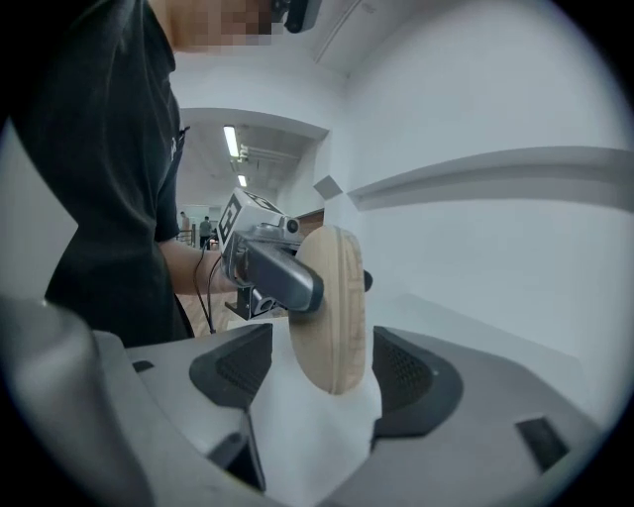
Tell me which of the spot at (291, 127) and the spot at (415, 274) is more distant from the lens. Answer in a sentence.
The spot at (291, 127) is the more distant one.
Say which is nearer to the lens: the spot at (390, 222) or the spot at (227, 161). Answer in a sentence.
The spot at (390, 222) sits closer.
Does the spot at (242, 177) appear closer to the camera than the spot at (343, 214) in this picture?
No
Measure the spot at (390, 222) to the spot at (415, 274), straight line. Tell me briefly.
Approximately 0.42 meters.
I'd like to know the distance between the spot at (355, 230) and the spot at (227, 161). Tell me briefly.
About 4.77 meters apart.
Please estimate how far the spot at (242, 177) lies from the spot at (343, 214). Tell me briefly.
Just about 4.47 meters.
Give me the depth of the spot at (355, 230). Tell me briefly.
Somewhere near 1.38 meters.
